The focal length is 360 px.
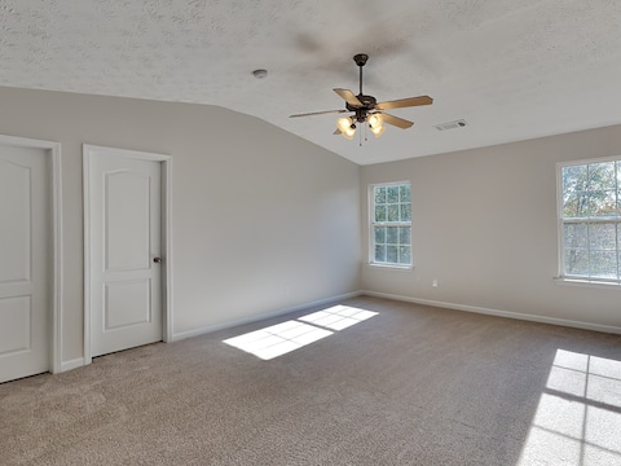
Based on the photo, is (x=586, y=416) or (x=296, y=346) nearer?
(x=586, y=416)

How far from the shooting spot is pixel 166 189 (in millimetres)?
4119

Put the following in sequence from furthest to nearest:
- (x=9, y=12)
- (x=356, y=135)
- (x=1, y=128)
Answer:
(x=356, y=135)
(x=1, y=128)
(x=9, y=12)

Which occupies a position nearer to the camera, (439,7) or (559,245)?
(439,7)

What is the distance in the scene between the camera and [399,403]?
8.62 ft

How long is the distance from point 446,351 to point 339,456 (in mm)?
2006

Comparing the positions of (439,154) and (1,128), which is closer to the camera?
(1,128)

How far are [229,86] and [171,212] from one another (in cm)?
154

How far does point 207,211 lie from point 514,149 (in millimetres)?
4134

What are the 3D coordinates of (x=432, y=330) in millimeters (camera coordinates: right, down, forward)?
(1511, 1199, 4332)

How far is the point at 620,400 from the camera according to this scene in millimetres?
2545

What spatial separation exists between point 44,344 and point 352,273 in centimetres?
443

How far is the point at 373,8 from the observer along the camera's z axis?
243 centimetres

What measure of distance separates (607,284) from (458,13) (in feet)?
11.9

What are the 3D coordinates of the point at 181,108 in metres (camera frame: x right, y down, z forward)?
(-1.47, -1.43, 4.21)

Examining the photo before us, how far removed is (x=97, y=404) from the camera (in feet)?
9.10

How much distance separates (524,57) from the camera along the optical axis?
2.97 metres

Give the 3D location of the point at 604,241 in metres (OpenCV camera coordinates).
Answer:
(3.55, 0.10, 4.13)

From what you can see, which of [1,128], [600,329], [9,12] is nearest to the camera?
[9,12]

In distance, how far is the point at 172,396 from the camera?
2.86 metres

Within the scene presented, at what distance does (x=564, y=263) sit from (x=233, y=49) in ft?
14.9

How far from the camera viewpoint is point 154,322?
416cm

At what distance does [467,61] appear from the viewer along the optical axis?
10.2ft
